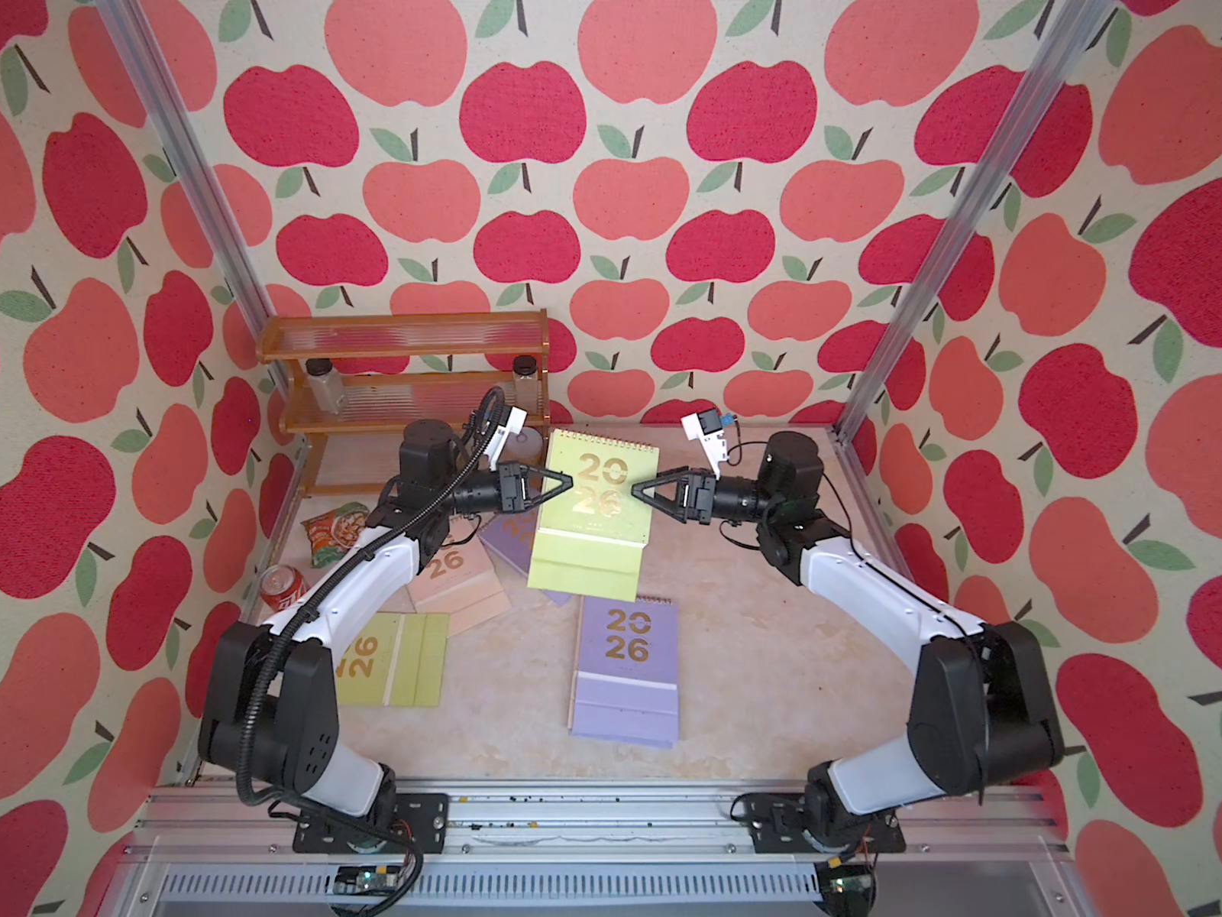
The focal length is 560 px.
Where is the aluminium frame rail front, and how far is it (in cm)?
(656, 853), 74.4 cm
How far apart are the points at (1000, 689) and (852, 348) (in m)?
0.796
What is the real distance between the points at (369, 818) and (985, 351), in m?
1.086
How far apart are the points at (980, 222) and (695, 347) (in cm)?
47.5
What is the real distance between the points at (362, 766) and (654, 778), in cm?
41.2
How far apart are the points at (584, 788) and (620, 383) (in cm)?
76.0
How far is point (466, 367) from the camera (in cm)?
115.1
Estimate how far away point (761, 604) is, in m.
0.968
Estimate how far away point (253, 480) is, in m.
1.043
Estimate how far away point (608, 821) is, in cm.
77.0
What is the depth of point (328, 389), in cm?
99.5
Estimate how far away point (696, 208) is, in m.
0.933
